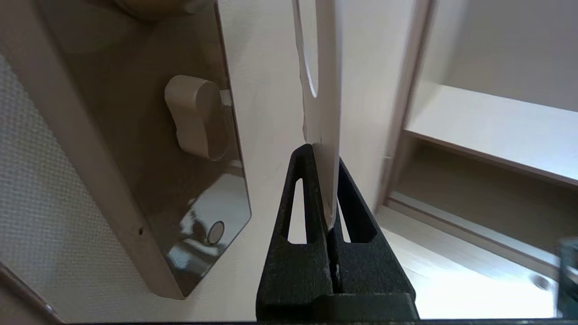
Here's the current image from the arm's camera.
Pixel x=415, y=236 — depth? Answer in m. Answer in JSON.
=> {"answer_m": 1.199}
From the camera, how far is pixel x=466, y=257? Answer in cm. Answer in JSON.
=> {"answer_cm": 112.9}
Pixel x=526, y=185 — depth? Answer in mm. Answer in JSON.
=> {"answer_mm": 1326}
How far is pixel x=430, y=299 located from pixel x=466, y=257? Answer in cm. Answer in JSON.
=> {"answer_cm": 25.2}
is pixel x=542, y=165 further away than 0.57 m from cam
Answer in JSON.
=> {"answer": true}
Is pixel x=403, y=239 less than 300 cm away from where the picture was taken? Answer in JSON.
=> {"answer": true}
